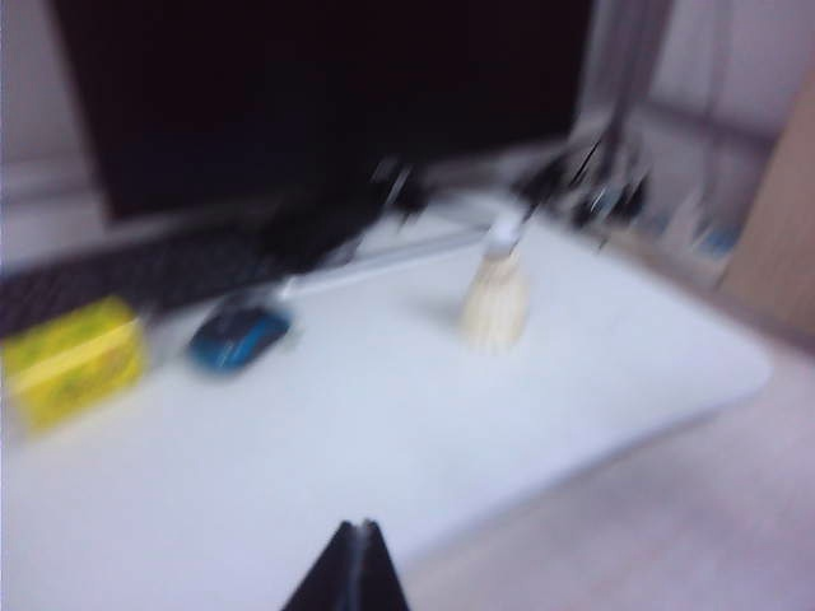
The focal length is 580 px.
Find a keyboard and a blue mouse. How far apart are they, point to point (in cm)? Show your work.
Keyboard: at (166, 274), depth ≈ 55.7 cm
Blue mouse: at (231, 340), depth ≈ 47.4 cm
Difference across the image ≈ 10.7 cm
Depth difference = 55.7 - 47.4 = 8.3 cm
Total distance = √(difference across the image² + depth difference²) = √(10.7² + 8.3²) = 13.5 cm
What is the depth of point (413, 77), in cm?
58.8
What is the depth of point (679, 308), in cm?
58.9
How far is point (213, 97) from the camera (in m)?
0.502
